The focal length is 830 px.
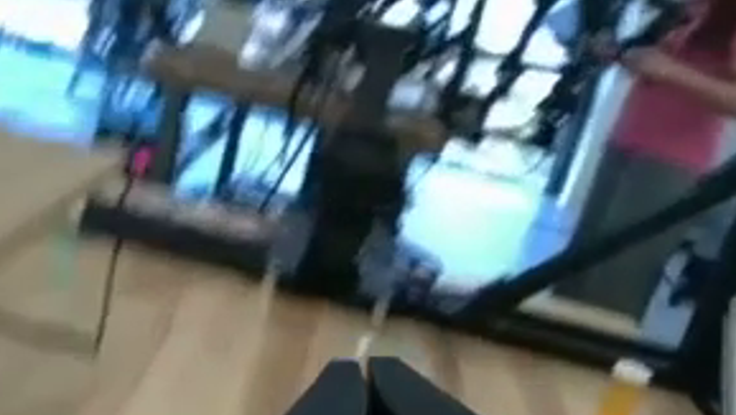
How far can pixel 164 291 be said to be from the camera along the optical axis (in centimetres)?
70.4

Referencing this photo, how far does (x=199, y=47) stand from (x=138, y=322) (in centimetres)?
172.1

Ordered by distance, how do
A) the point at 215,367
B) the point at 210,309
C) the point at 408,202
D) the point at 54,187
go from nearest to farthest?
1. the point at 54,187
2. the point at 215,367
3. the point at 210,309
4. the point at 408,202

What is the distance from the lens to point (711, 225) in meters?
0.82

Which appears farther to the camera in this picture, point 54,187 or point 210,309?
point 210,309

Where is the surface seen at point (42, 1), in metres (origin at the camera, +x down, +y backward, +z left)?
(-0.996, -3.894, 1.580)

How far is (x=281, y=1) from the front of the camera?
252.6cm

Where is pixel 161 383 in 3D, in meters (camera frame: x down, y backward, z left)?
(0.122, -0.556, 0.144)

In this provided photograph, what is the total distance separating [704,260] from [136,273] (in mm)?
538

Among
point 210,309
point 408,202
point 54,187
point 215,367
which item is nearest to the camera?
point 54,187

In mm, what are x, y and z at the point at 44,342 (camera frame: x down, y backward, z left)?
(96, -562, 230)

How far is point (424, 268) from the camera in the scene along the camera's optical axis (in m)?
0.85

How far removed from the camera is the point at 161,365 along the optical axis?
57.9 centimetres

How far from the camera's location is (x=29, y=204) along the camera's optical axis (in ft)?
1.29

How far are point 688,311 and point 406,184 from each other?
322 millimetres

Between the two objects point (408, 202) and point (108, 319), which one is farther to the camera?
point (408, 202)

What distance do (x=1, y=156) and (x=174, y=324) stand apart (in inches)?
9.28

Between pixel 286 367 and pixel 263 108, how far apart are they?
1.57 metres

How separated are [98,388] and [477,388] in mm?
323

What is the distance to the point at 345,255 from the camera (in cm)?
79.5

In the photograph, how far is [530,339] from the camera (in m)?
0.81

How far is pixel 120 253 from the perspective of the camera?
0.76 metres
